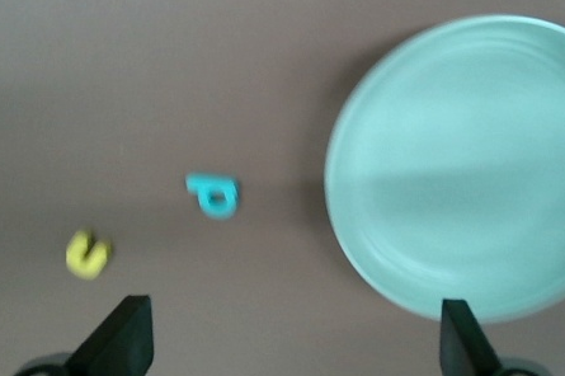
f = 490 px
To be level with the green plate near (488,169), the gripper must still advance 0.160 meters.
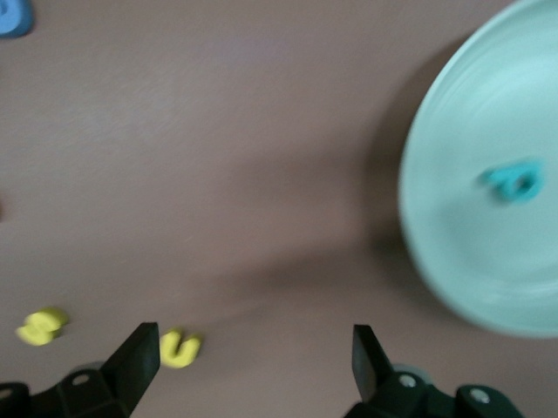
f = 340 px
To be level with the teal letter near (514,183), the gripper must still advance 0.049 meters.
